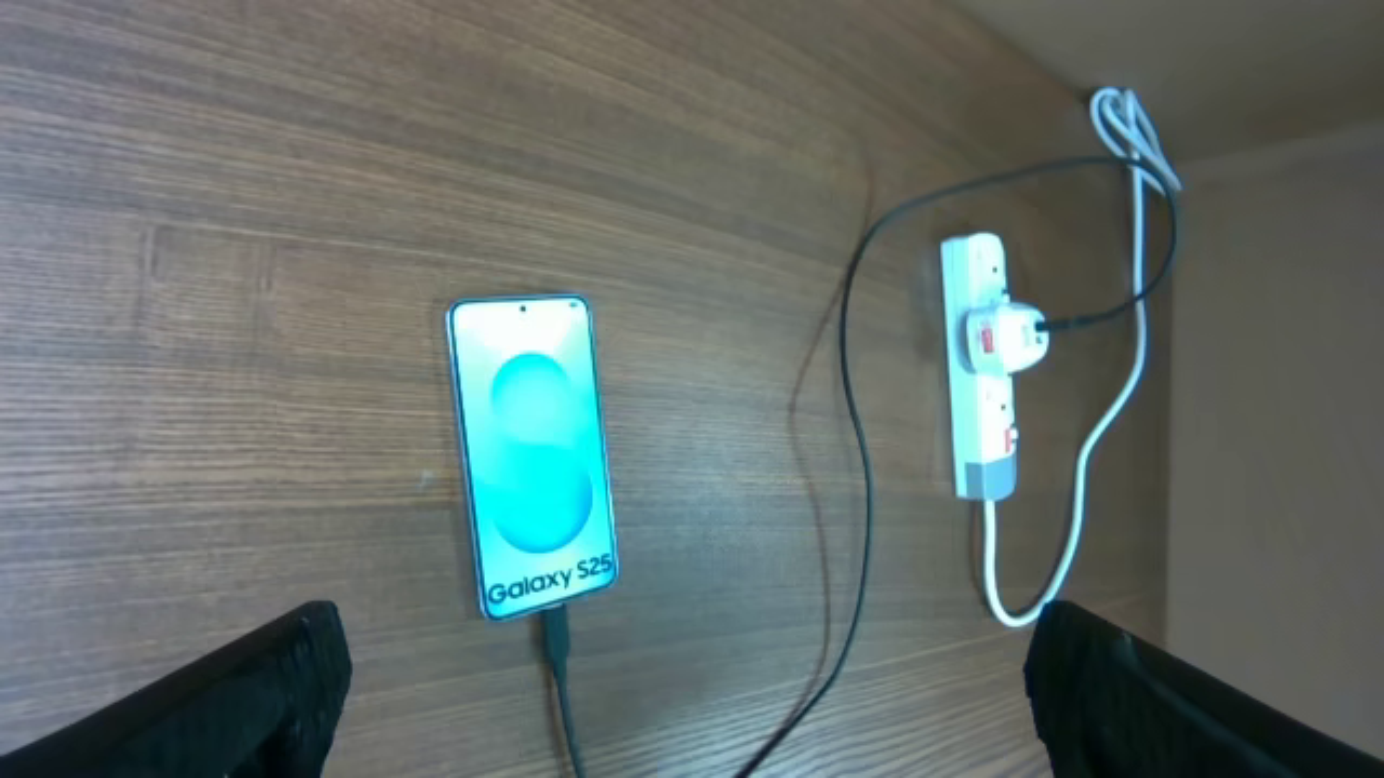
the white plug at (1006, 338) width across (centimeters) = 6.4
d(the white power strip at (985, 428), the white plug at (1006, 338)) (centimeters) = 7.6
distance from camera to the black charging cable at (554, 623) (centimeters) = 33.9
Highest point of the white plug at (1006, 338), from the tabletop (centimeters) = 6.0
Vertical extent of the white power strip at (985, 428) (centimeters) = 2.8
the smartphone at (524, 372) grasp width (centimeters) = 6.9
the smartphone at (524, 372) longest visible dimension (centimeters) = 14.5
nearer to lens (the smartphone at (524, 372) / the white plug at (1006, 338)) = smartphone
